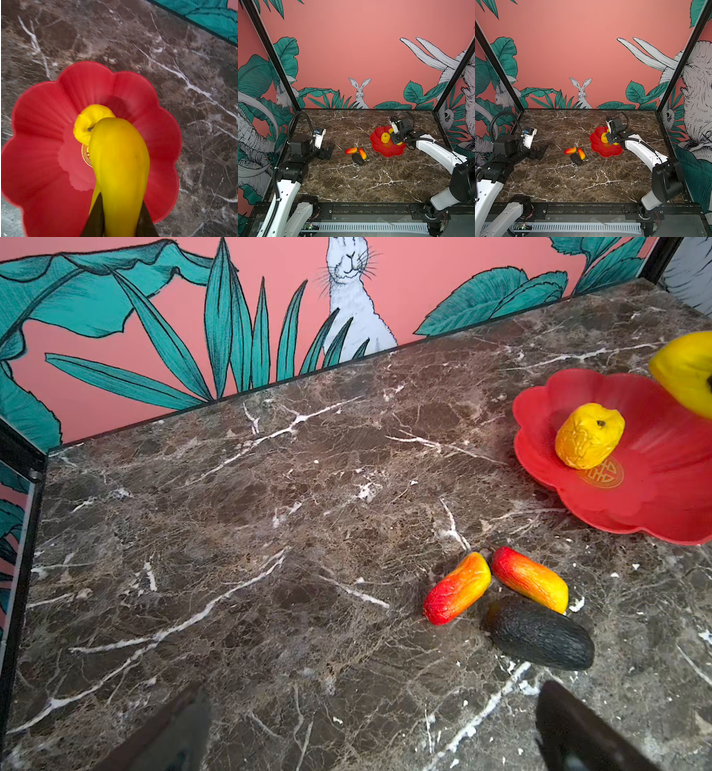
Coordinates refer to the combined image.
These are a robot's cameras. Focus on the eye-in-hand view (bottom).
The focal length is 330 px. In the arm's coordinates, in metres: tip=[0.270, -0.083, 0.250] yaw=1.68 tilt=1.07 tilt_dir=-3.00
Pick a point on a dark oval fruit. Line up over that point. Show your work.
Dark oval fruit: at (539, 633)
Going straight down, the gripper lands at: (384, 740)
Offset right in the image ≈ 0.141 m
Offset up in the image ≈ 0.071 m
Image right, in the arm's axes = (cos(yaw), sin(yaw)) = (cos(1.68), sin(1.68)) = (-0.109, 0.994)
Image up, in the arm's axes = (-sin(yaw), cos(yaw)) = (-0.994, -0.109)
Move = offset right · image right + offset up · image up = 0.141 · (-0.109, 0.994) + 0.071 · (-0.994, -0.109) = (-0.086, 0.132) m
Goal = tip + move = (0.270, -0.083) + (-0.086, 0.132) = (0.184, 0.049) m
Distance to move = √((-0.086)² + 0.132²) = 0.158 m
Already lined up (within 0.02 m)? 0.158 ≥ 0.02, so no
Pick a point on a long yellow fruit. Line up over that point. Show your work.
Long yellow fruit: at (701, 375)
Going straight down, the gripper lands at: (384, 740)
Offset right in the image ≈ 0.285 m
Offset up in the image ≈ 0.242 m
Image right, in the arm's axes = (cos(yaw), sin(yaw)) = (cos(1.68), sin(1.68)) = (-0.109, 0.994)
Image up, in the arm's axes = (-sin(yaw), cos(yaw)) = (-0.994, -0.109)
Move = offset right · image right + offset up · image up = 0.285 · (-0.109, 0.994) + 0.242 · (-0.994, -0.109) = (-0.272, 0.257) m
Goal = tip + move = (0.270, -0.083) + (-0.272, 0.257) = (-0.002, 0.174) m
Distance to move = √((-0.272)² + 0.257²) = 0.374 m
Already lined up (within 0.02 m)? 0.374 ≥ 0.02, so no
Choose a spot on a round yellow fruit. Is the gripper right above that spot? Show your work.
Round yellow fruit: at (587, 436)
Going straight down, the gripper lands at: (384, 740)
Offset right in the image ≈ 0.244 m
Offset up in the image ≈ 0.273 m
Image right, in the arm's axes = (cos(yaw), sin(yaw)) = (cos(1.68), sin(1.68)) = (-0.109, 0.994)
Image up, in the arm's axes = (-sin(yaw), cos(yaw)) = (-0.994, -0.109)
Move = offset right · image right + offset up · image up = 0.244 · (-0.109, 0.994) + 0.273 · (-0.994, -0.109) = (-0.298, 0.213) m
Goal = tip + move = (0.270, -0.083) + (-0.298, 0.213) = (-0.028, 0.130) m
Distance to move = √((-0.298)² + 0.213²) = 0.366 m
Lined up (within 0.02 m)? 0.366 ≥ 0.02, so no
